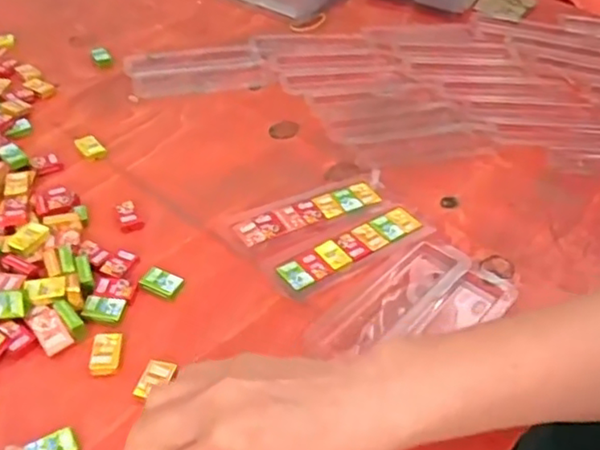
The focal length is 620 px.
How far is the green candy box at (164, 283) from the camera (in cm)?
42.4
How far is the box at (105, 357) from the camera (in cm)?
38.1
